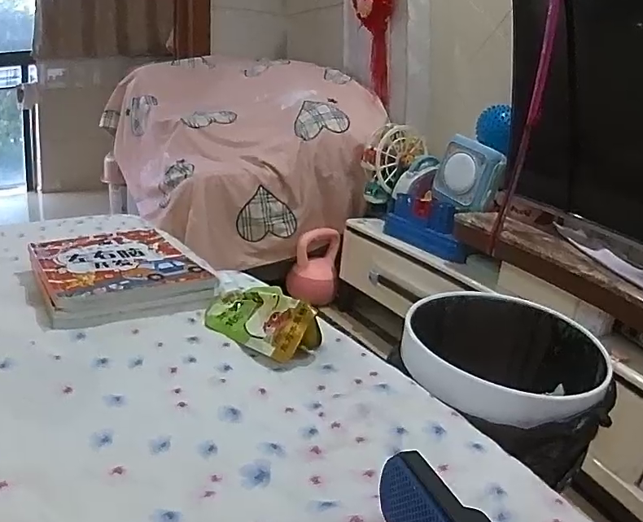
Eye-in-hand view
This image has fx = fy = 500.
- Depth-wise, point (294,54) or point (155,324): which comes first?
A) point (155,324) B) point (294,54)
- A)
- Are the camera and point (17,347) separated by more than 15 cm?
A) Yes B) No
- A)
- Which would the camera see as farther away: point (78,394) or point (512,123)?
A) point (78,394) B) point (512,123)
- B)
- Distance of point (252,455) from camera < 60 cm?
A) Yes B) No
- A)
